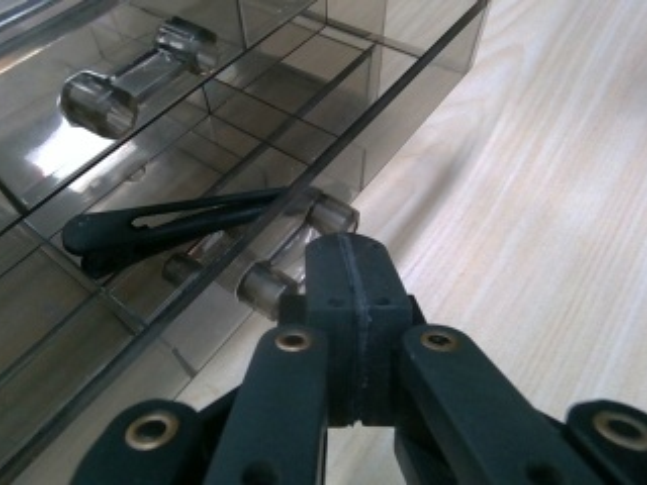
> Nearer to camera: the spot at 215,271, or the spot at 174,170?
spot at 215,271
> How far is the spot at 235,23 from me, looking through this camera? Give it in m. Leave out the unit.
0.115
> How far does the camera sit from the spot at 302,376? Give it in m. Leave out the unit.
0.062
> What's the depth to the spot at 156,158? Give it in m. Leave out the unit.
0.196
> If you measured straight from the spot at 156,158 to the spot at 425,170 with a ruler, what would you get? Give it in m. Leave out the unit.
0.121
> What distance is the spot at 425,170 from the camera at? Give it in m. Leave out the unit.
0.194
